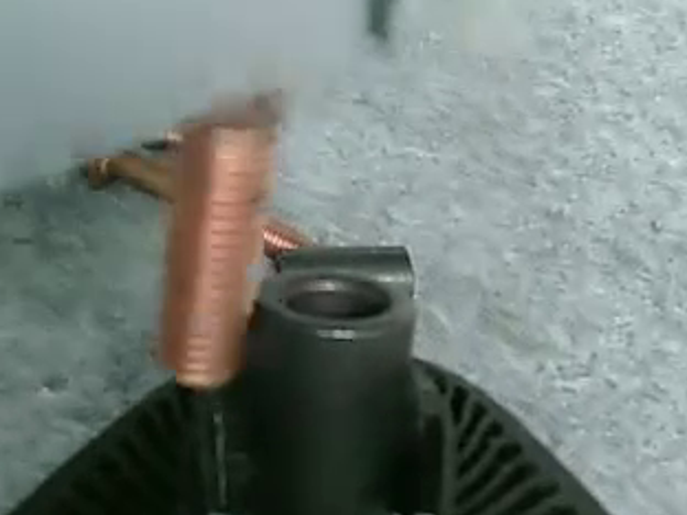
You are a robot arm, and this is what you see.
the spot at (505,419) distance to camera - 113 millimeters
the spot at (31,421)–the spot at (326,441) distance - 138 millimeters
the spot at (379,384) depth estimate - 110 millimeters
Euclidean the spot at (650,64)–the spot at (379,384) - 280 millimeters
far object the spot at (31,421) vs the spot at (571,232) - the spot at (571,232)
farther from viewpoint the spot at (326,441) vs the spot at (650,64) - the spot at (650,64)
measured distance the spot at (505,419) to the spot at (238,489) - 31 millimeters
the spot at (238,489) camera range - 114 millimeters
